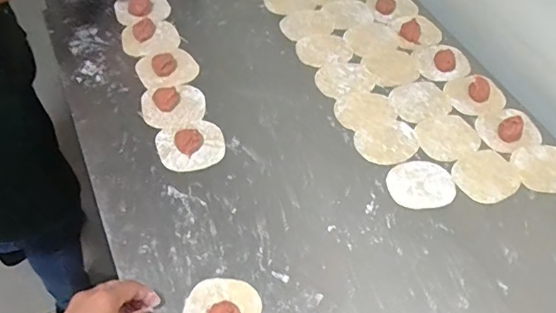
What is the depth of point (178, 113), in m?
0.682
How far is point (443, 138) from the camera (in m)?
0.693
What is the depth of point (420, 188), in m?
0.638
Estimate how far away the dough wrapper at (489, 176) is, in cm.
65.5
